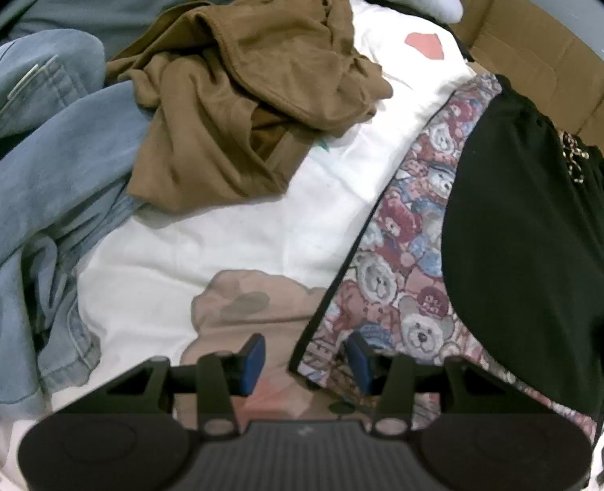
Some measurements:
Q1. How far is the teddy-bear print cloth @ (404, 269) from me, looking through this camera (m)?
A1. Around 0.194 metres.

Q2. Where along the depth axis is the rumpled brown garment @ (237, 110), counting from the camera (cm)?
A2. It's roughly 19.0 centimetres from the lens.

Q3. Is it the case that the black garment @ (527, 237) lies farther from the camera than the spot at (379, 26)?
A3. no

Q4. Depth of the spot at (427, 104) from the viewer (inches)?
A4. Maybe 11.7 inches.

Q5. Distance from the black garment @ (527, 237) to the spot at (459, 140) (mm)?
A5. Approximately 121 millimetres.

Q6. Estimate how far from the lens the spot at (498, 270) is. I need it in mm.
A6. Maybe 200 millimetres.

